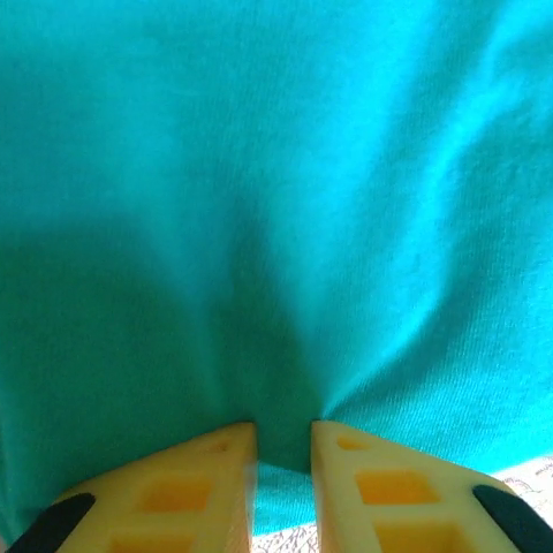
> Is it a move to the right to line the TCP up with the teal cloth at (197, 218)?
no
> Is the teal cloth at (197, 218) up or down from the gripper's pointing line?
up
